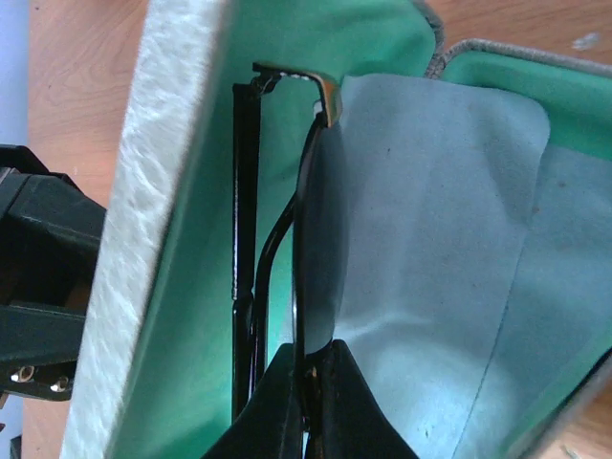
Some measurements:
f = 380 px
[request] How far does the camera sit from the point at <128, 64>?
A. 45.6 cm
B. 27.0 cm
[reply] B. 27.0 cm
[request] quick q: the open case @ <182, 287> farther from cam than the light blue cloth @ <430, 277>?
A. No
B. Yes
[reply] A. No
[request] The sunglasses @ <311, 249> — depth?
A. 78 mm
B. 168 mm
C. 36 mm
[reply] A. 78 mm
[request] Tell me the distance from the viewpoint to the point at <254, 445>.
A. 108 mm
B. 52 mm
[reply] B. 52 mm
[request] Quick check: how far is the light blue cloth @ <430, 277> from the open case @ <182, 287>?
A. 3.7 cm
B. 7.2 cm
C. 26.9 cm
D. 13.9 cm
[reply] B. 7.2 cm
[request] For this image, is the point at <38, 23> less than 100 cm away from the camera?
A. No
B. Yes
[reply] B. Yes
